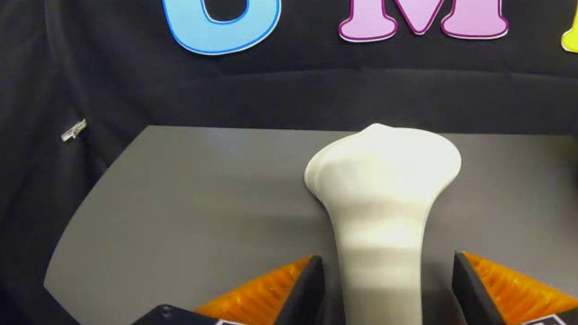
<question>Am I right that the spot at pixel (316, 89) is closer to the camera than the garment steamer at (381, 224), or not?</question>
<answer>Nope</answer>
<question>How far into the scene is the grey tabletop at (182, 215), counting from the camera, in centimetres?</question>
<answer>26.4 centimetres</answer>
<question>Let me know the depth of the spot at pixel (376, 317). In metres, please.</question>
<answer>0.127 metres</answer>
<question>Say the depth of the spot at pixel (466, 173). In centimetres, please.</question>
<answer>20.8 centimetres</answer>
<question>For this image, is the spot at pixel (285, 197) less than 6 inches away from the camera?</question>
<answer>Nope</answer>
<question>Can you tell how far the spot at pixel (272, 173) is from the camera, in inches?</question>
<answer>10.8 inches</answer>
